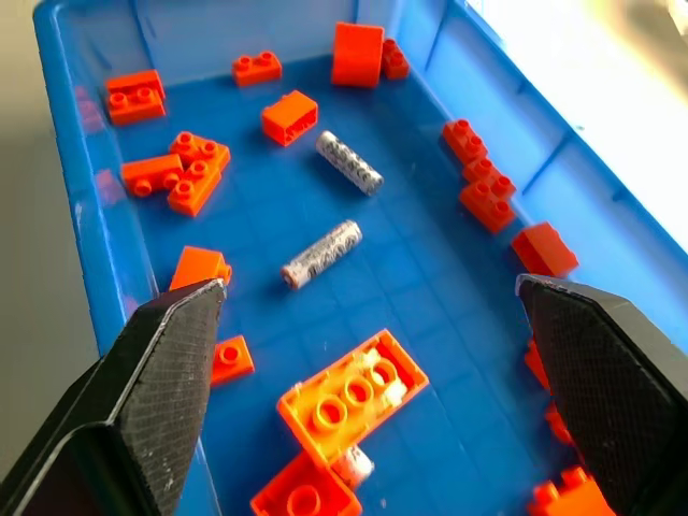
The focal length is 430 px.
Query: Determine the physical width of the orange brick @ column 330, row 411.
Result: I'd estimate 0.03 m.
